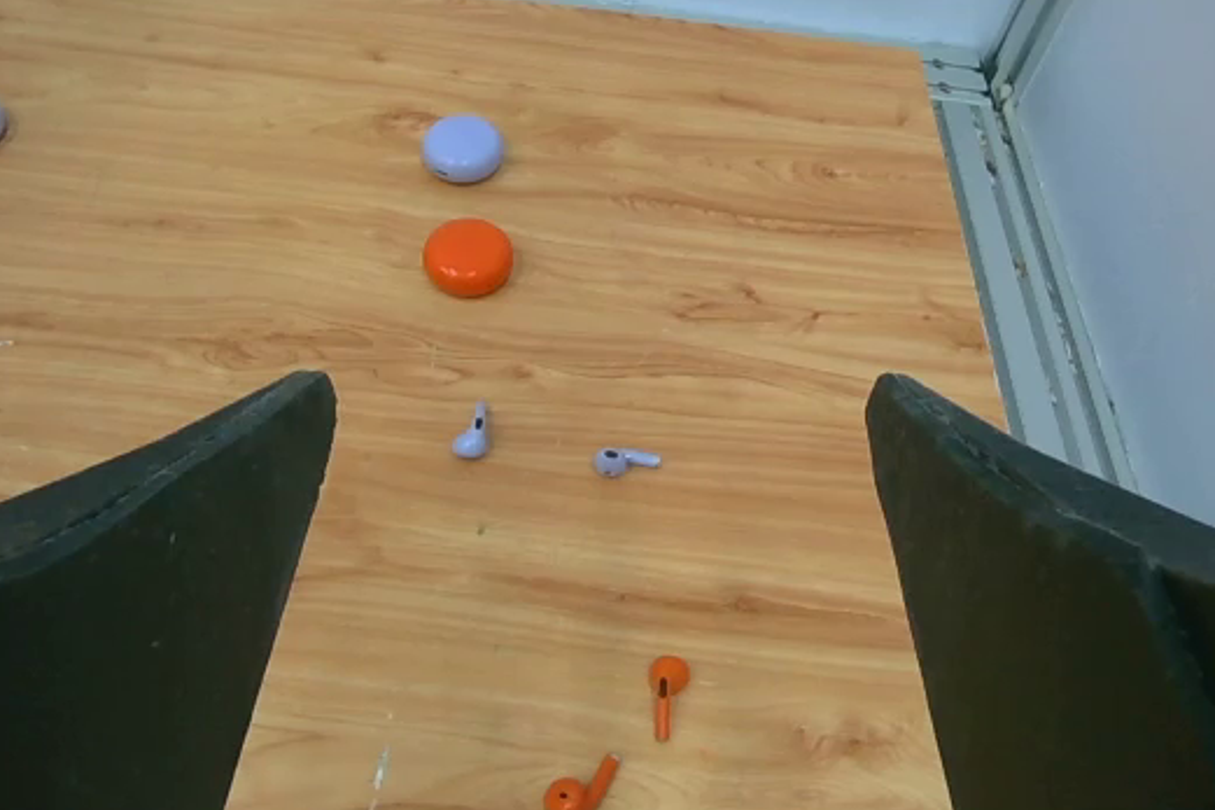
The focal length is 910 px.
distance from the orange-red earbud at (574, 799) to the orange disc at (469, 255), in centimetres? About 26.9cm
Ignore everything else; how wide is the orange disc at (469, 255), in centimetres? About 4.8cm
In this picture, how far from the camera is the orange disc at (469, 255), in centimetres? About 49.6cm
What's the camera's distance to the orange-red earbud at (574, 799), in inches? About 13.5in
